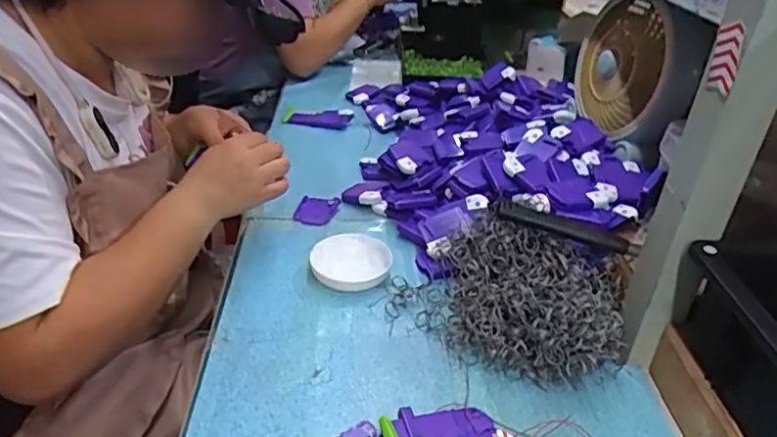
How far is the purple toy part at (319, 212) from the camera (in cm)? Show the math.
Endpoints: (295, 209), (336, 212)
Real span ≈ 5.5 cm
Span in the image = √((336 − 295)² + (212 − 209)²) = 41 px
Focal length ≈ 590 px
Distance = focal length × real span / span in the image = 590 × 5.5 / 41 = 79.1 cm
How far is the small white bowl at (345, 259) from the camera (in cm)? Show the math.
Endpoints: (308, 260), (392, 260)
Real span ≈ 9.7 cm
Span in the image = 392 − 308 = 84 px
Distance = focal length × real span / span in the image = 590 × 9.7 / 84 = 68.1 cm
